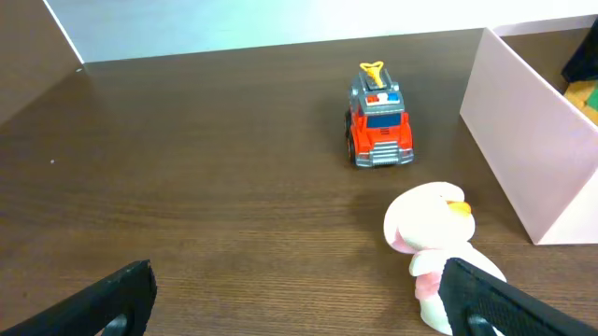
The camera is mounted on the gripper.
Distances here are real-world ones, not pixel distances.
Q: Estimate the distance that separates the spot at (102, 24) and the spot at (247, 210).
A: about 57.3 centimetres
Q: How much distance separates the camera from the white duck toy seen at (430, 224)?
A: about 21.2 centimetres
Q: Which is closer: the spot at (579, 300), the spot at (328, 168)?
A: the spot at (579, 300)
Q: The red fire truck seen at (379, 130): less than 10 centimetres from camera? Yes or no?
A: no
